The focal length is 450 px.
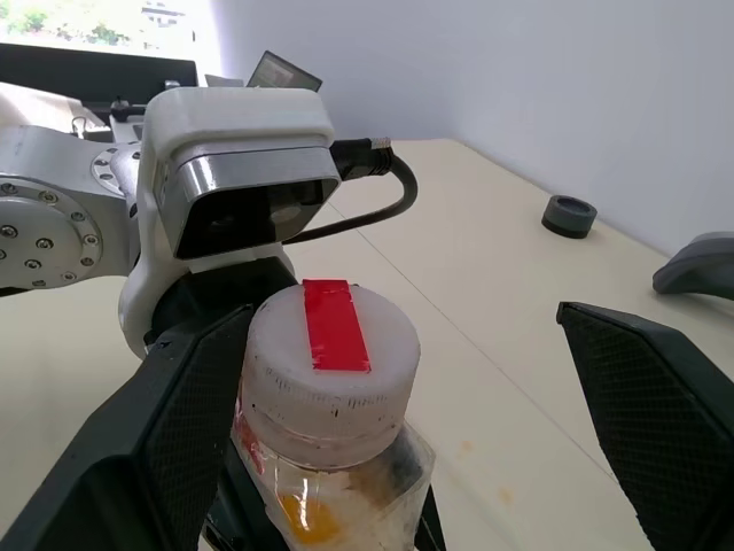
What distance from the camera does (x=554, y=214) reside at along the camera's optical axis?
619mm

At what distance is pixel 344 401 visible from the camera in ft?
0.286

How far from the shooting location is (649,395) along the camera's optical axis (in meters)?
0.072

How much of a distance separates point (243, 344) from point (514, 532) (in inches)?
9.36

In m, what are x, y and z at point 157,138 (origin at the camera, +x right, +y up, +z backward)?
(-0.045, 0.030, -0.099)

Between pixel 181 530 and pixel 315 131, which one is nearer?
pixel 181 530

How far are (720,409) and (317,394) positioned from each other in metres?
0.064

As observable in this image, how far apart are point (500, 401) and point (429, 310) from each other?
0.112 meters

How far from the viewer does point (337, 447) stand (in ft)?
0.306

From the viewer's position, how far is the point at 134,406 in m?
0.062

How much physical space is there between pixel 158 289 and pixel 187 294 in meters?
0.014

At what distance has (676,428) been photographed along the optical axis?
6.6 centimetres

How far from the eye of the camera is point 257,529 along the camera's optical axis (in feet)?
0.356

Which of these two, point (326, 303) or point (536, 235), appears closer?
point (326, 303)

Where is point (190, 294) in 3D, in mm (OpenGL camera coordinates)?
(-51, -6, -136)

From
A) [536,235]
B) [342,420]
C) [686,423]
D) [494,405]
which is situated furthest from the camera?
[536,235]

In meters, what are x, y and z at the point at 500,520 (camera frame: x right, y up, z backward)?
(0.083, -0.143, -0.260)

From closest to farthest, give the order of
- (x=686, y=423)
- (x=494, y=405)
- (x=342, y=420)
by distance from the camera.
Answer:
(x=686, y=423) < (x=342, y=420) < (x=494, y=405)

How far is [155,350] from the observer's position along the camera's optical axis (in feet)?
0.243

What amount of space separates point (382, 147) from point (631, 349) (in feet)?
0.296

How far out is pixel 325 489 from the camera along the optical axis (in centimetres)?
9.9

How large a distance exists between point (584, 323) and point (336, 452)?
0.190ft

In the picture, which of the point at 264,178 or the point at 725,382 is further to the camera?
the point at 264,178
